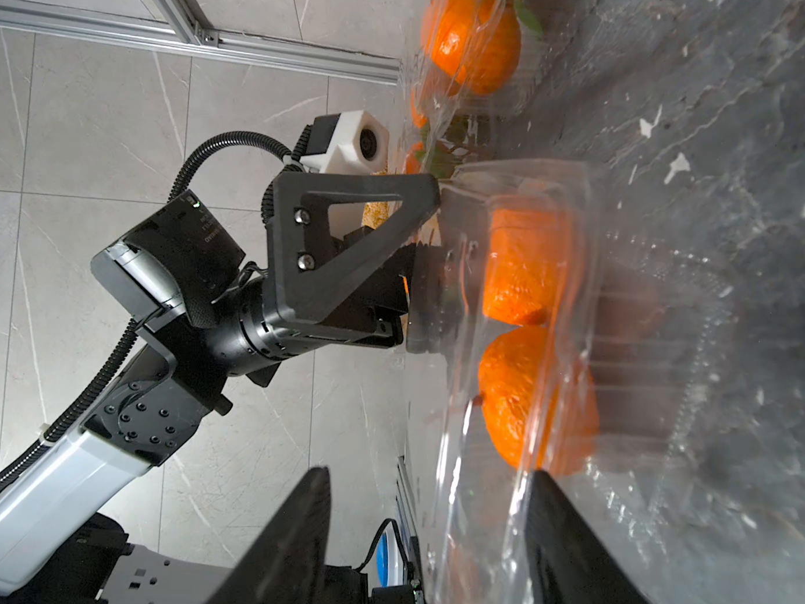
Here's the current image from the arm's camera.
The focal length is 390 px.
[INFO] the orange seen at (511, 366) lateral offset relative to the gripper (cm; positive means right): +3.2
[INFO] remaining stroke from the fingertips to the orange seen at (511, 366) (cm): 6.5
